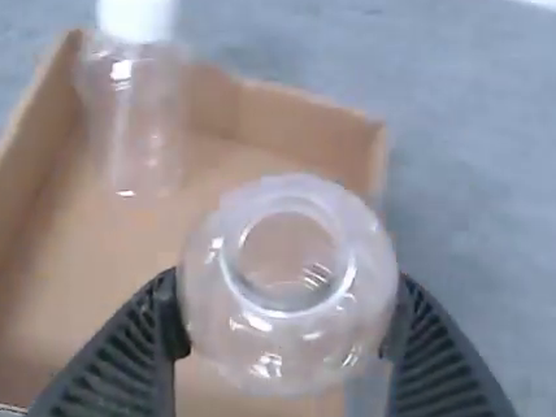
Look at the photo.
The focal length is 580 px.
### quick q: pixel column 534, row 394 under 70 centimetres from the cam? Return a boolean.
true

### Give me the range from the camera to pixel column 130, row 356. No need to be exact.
10 centimetres

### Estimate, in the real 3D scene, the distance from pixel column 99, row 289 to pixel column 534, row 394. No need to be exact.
25 centimetres

